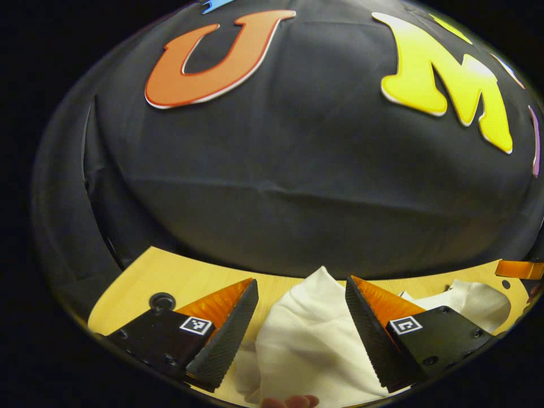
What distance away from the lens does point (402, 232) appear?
22.3 cm

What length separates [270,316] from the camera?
21.1 centimetres

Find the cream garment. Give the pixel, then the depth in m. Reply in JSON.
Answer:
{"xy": [307, 339], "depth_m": 0.171}

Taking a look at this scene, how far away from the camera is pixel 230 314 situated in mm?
86

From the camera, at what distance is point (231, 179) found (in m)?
0.25

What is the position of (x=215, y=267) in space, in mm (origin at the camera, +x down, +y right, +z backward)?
(128, -107, -303)

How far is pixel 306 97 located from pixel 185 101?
7.45 inches

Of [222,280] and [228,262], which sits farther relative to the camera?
[228,262]

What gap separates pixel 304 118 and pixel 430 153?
182 mm

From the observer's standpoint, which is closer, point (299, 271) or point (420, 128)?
point (420, 128)

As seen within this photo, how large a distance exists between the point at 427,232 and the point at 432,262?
0.336 feet

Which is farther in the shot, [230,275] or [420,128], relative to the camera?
[230,275]

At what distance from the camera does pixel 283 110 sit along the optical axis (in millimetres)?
199

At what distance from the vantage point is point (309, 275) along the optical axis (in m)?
0.28

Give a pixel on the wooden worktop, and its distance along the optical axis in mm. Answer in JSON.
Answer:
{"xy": [171, 275], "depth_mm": 266}

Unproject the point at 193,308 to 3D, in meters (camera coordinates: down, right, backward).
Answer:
(0.071, -0.053, -0.087)

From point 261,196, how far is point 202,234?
0.466 ft

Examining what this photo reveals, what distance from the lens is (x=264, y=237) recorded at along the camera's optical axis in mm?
275

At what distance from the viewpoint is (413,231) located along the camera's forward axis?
21.9cm
